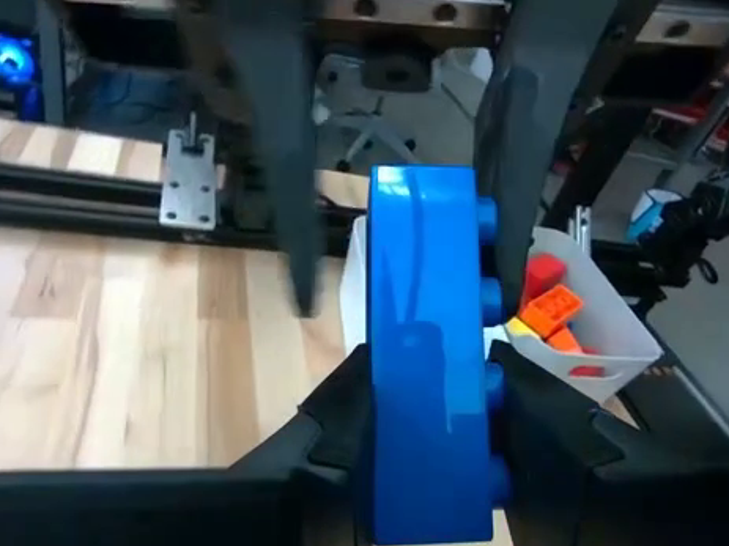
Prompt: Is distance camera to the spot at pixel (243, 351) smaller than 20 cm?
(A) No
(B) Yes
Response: (A)

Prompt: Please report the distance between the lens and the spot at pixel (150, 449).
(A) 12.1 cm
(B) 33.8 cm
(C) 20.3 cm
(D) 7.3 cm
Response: (B)

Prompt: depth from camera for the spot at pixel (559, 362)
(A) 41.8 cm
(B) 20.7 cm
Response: (A)

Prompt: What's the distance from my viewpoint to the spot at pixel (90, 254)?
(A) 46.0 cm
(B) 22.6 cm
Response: (A)

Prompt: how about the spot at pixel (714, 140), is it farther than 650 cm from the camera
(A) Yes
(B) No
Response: (B)

